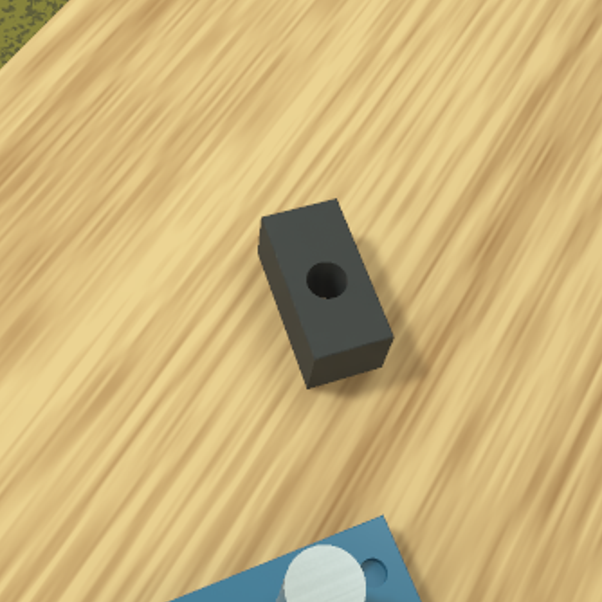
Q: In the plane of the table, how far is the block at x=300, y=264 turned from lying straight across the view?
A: about 71 deg
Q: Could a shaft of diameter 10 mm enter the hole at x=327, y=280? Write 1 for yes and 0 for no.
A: 1
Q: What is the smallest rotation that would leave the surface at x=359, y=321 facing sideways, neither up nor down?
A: about 90 deg
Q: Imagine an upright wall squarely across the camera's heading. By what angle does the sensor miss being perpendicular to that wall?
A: about 27 deg
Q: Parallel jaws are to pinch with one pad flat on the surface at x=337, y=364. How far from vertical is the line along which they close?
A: about 90 deg
